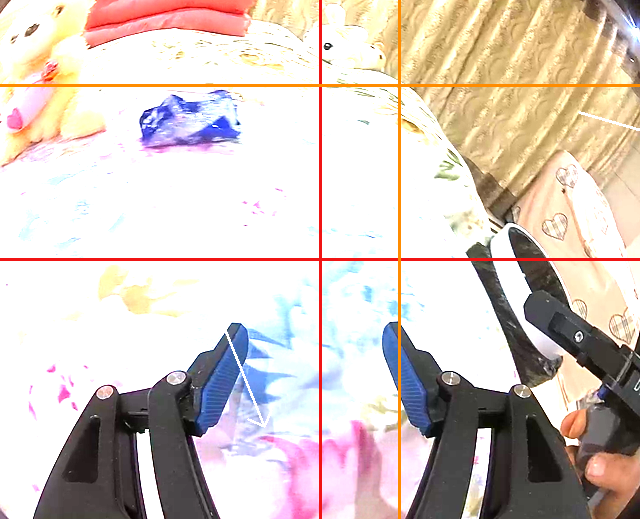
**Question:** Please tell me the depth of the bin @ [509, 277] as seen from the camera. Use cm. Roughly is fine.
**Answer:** 24 cm

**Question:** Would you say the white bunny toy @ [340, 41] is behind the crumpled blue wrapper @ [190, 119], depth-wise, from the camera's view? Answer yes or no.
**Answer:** Yes

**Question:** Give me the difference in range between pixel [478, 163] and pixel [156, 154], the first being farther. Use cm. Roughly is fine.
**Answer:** 127 cm

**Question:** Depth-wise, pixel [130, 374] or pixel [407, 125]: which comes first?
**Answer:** Pixel [130, 374]

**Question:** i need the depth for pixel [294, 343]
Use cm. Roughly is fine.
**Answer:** 14 cm

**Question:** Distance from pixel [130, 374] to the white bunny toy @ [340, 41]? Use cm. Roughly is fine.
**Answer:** 83 cm

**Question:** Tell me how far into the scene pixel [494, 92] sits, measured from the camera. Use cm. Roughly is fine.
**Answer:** 109 cm

